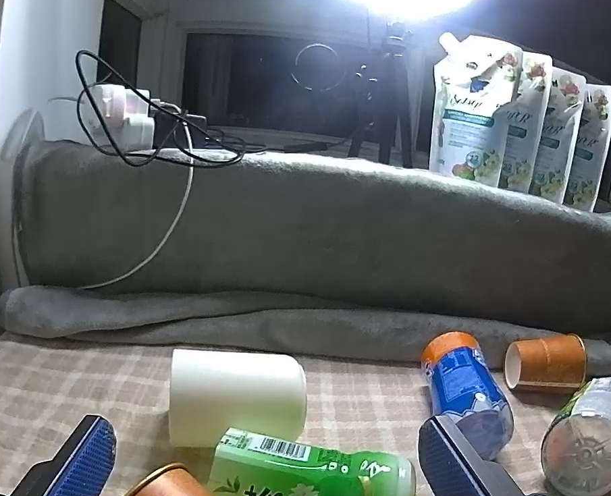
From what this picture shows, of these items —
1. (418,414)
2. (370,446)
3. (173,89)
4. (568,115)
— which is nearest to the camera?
(370,446)

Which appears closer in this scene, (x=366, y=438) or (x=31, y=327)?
(x=366, y=438)

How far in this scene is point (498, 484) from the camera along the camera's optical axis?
7.4cm

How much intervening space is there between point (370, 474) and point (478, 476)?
145 mm

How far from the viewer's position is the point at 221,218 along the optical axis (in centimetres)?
43.0

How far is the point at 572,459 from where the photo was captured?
0.823 ft

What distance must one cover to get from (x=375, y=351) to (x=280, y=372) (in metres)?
0.176

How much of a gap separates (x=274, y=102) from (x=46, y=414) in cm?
109.2

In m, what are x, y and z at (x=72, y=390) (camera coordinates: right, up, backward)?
(-0.209, -0.124, -0.315)

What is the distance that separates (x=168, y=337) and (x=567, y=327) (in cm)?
51.8

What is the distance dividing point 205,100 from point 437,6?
853 mm

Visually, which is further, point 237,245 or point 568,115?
point 568,115

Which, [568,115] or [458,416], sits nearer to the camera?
[458,416]

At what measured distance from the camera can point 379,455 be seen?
220 mm

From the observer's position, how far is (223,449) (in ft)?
0.699

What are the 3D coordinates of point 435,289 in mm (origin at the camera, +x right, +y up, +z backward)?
(152, -45, -466)

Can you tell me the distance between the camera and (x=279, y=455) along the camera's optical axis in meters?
0.215

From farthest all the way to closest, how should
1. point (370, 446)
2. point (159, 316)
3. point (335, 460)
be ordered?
point (159, 316) > point (370, 446) > point (335, 460)

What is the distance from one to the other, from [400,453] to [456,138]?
0.427 metres

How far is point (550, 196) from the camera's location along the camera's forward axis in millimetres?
570

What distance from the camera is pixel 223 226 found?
0.432 metres

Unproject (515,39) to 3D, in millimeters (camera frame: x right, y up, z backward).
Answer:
(689, 697, -1110)

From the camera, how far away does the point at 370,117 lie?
0.507 m
